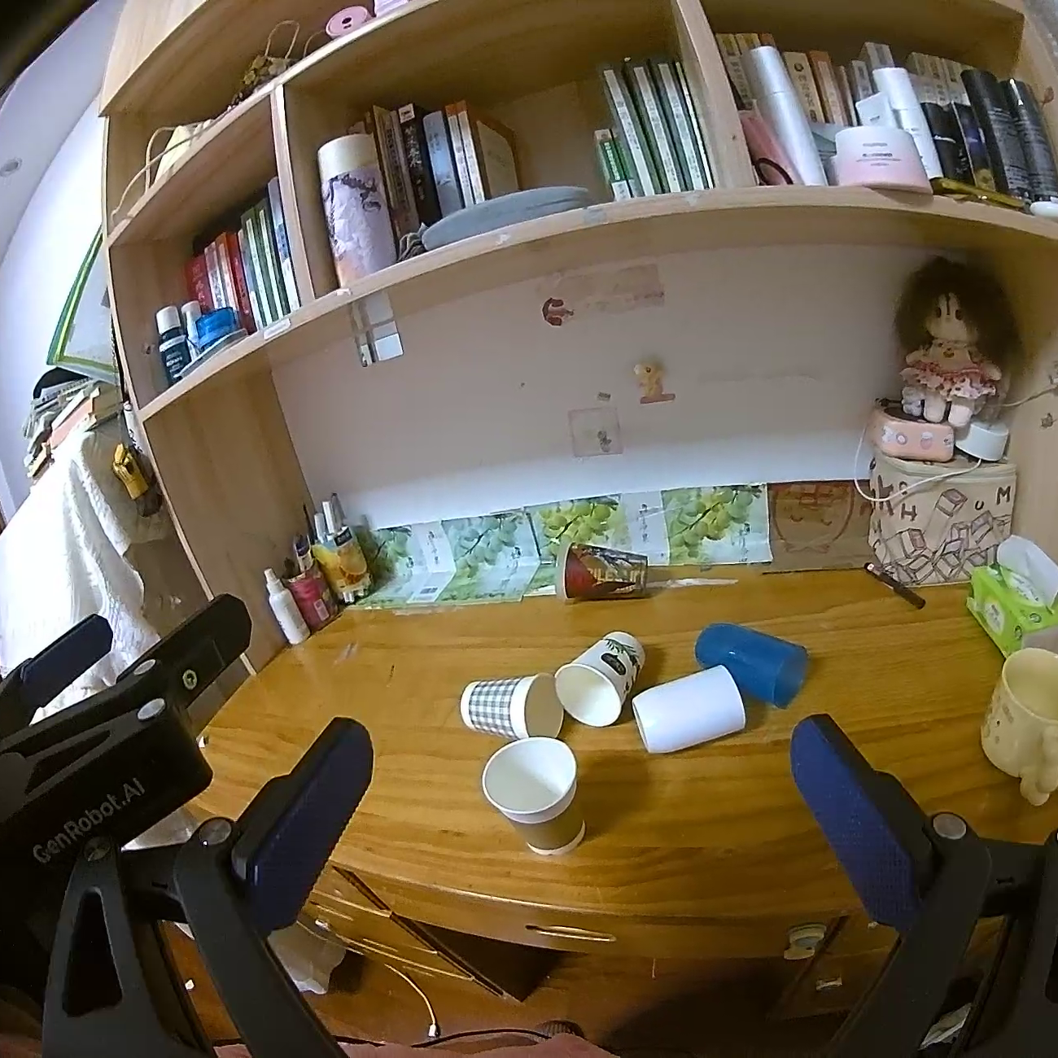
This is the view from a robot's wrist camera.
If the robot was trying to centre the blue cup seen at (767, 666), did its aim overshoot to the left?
yes
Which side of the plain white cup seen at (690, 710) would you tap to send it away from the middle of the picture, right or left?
left
